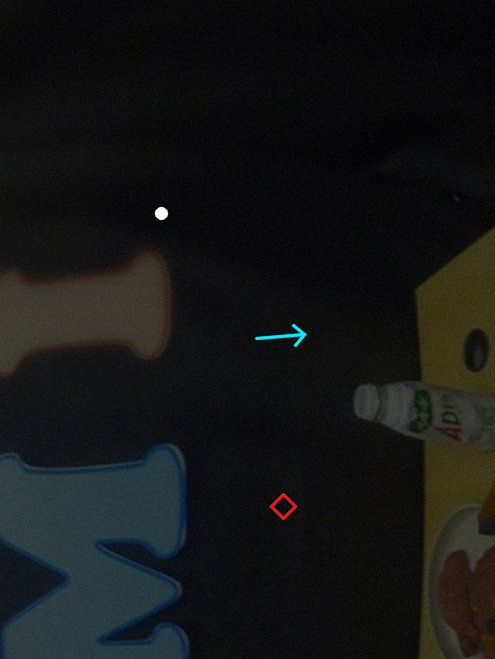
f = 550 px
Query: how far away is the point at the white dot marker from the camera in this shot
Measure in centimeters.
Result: 81.8cm
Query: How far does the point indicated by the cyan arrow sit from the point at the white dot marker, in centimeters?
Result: 30.2cm
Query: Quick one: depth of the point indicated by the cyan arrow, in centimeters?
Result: 77.8cm
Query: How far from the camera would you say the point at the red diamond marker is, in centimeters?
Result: 69.0cm
